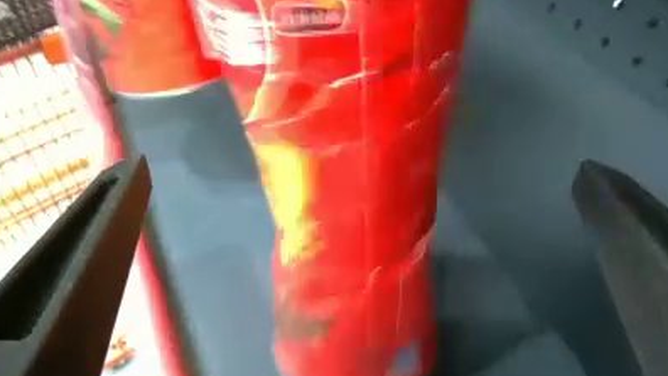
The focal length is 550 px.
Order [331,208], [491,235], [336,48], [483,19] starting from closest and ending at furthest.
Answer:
[336,48] < [331,208] < [491,235] < [483,19]

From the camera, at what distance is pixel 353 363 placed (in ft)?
0.601

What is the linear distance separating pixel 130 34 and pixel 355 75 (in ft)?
0.462

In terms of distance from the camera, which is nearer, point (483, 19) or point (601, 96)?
point (601, 96)

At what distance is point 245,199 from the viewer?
0.298 m

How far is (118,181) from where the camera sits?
0.107 metres

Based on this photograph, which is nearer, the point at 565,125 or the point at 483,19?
the point at 565,125

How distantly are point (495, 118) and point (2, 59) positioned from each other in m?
0.582

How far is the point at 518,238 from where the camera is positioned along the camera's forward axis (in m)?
0.278

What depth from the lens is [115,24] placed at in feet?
0.733

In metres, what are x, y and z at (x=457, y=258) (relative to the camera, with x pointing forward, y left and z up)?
(0.272, -0.060, -0.034)

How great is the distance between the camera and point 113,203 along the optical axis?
3.98 inches

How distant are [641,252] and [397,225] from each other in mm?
66

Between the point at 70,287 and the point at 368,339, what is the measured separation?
0.112 m

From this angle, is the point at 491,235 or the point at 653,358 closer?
the point at 653,358

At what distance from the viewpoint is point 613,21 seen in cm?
34.4

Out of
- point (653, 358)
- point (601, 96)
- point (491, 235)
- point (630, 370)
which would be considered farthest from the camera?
point (601, 96)

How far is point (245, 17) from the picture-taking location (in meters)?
0.119

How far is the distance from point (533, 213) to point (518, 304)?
0.180 ft

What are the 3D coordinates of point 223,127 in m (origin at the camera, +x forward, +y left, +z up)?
(0.337, 0.068, 0.037)

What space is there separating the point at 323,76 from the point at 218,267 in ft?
0.548

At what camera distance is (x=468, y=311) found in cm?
25.4

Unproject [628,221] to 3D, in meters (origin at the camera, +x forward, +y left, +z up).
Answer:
(0.102, -0.054, -0.006)
